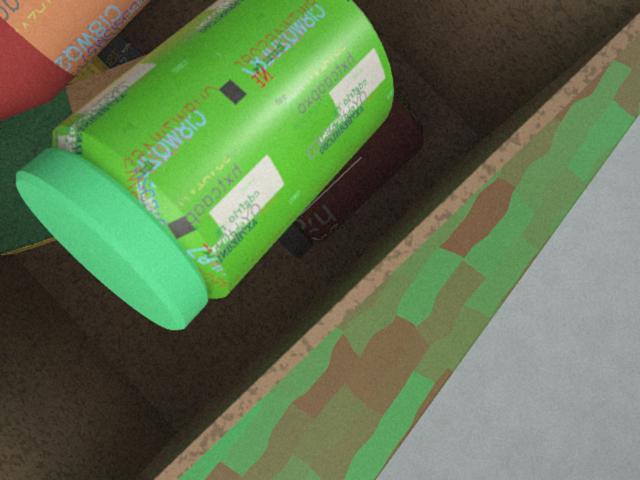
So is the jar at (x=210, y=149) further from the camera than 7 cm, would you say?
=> Yes.
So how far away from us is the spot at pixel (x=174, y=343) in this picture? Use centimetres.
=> Approximately 40.3 cm.
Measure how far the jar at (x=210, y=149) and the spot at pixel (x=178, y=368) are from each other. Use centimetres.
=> Approximately 26.0 cm.
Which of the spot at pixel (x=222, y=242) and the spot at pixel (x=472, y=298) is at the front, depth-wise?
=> The spot at pixel (x=222, y=242).
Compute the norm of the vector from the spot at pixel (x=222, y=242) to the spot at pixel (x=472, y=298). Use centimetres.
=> Approximately 26.6 cm.
